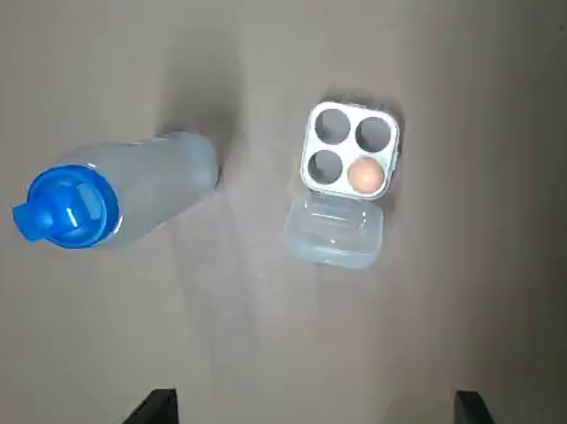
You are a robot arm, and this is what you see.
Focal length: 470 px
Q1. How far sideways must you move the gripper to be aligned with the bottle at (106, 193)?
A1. Left: 17.5cm

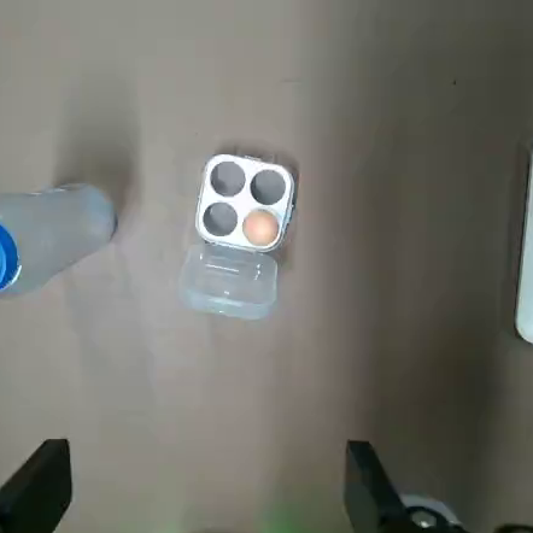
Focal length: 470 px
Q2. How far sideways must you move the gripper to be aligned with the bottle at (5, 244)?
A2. Left: 17.2cm

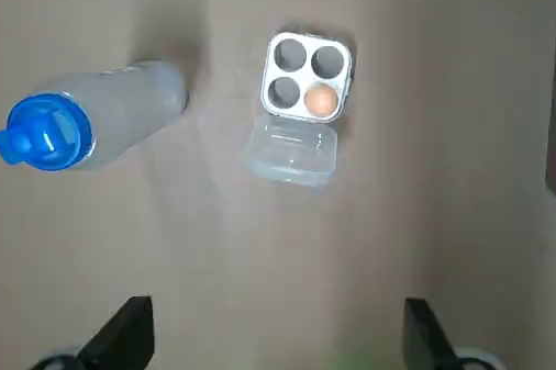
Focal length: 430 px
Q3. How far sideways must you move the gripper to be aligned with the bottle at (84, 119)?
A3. Left: 17.9cm

